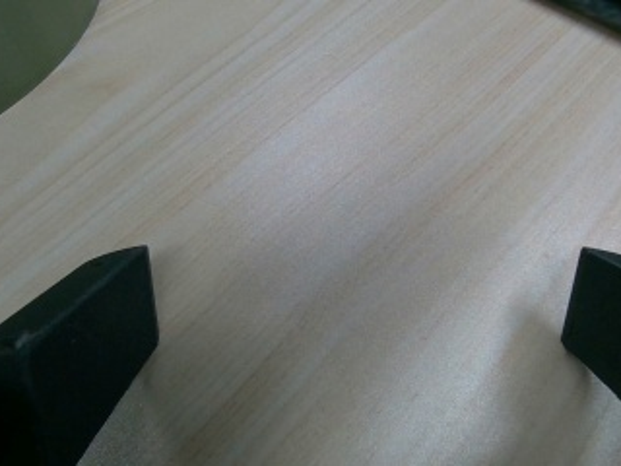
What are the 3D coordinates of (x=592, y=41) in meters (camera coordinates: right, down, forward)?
(0.095, -0.065, 0.139)

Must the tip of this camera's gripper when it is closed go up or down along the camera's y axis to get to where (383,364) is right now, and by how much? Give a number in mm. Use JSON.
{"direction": "down", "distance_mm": 22}

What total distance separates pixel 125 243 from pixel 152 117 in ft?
0.136

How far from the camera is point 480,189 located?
0.113m

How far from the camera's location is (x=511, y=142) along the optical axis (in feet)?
0.394

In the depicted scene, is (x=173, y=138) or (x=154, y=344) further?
(x=173, y=138)

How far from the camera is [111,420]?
9.0cm

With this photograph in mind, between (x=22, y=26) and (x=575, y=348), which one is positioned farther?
(x=22, y=26)

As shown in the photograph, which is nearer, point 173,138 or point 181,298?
point 181,298

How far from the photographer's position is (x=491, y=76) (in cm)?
13.2

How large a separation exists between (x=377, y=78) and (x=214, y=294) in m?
0.083

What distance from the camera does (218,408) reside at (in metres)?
0.091

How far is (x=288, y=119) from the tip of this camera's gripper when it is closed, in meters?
0.047

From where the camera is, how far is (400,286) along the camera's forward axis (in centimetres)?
10.2

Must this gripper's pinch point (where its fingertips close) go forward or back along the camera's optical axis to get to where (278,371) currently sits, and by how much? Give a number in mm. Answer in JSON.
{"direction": "back", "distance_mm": 19}

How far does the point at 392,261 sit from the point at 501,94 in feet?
0.222

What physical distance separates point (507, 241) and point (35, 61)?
5.81 inches

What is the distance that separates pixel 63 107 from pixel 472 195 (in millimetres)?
124

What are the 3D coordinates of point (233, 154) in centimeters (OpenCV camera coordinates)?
(-2.2, -2.2, 12.0)

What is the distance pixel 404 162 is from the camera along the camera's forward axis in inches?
4.64

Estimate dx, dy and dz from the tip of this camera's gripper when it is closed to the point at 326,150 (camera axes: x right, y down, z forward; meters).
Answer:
(-0.008, -0.031, 0.007)

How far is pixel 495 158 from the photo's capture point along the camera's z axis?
4.64 inches

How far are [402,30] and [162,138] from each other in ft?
0.288

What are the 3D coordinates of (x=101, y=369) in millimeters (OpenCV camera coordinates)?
(-33, 22, 68)

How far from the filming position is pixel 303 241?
0.353ft
